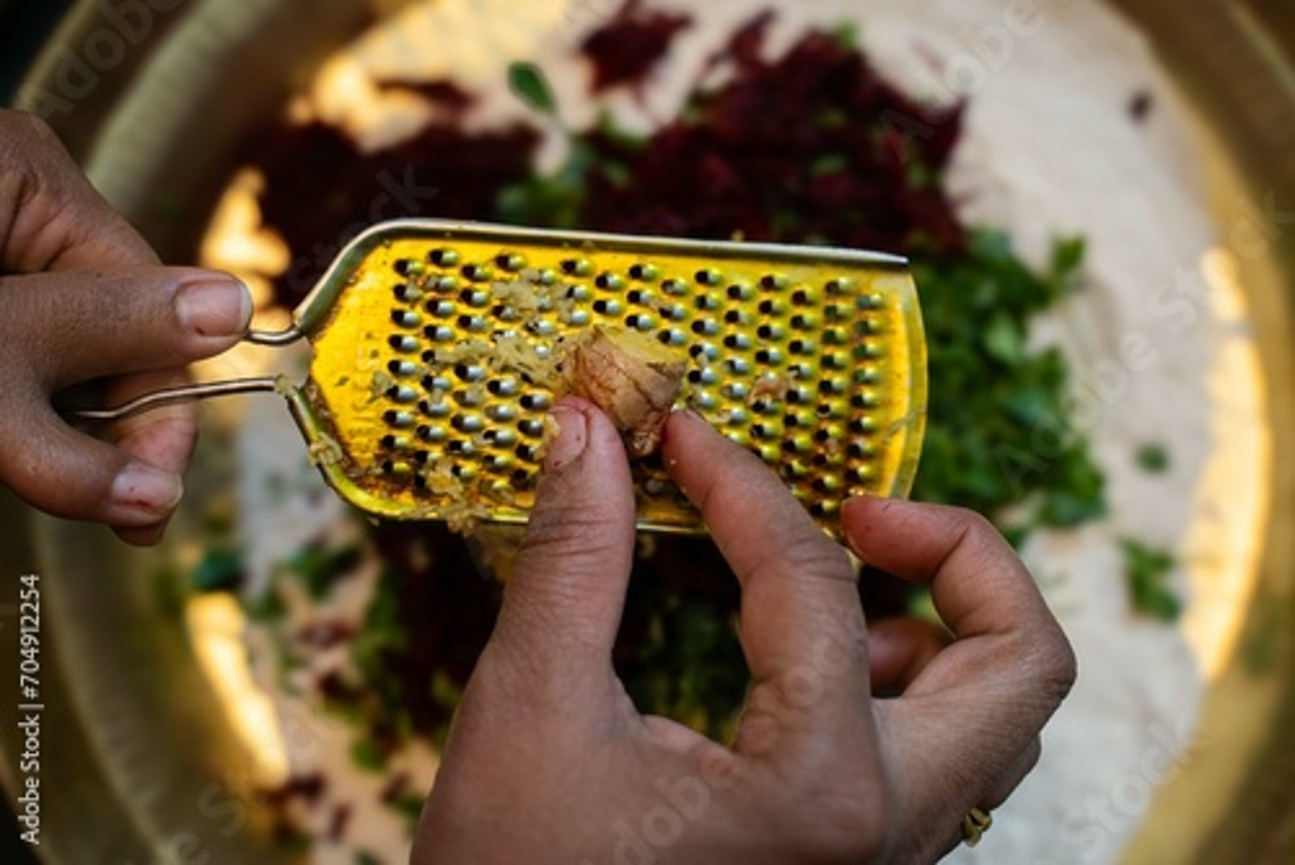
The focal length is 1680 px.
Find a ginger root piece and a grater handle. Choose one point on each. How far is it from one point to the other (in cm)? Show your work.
Ginger root piece: at (625, 381), depth ~ 38.0 cm
Grater handle: at (192, 387), depth ~ 39.9 cm
Offset in the image plane ~ 10.3 cm
Depth offset = 39.9 - 38.0 = 1.9 cm
Straight-line distance = sqrt(offset in the image plane**2 + depth offset**2) = sqrt(10.3**2 + 1.9**2) = 10.5 cm
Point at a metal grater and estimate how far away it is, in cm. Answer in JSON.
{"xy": [511, 314], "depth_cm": 40.8}
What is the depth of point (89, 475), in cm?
38.4
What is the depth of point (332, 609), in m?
0.500
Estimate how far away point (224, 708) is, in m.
0.510
